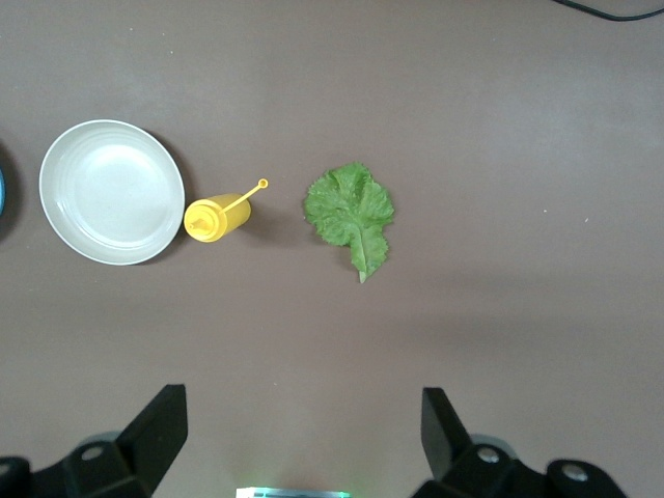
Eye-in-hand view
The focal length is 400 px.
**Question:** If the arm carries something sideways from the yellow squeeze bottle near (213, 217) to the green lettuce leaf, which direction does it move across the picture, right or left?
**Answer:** right

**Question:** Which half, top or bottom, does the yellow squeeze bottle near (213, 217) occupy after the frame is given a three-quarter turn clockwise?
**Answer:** bottom

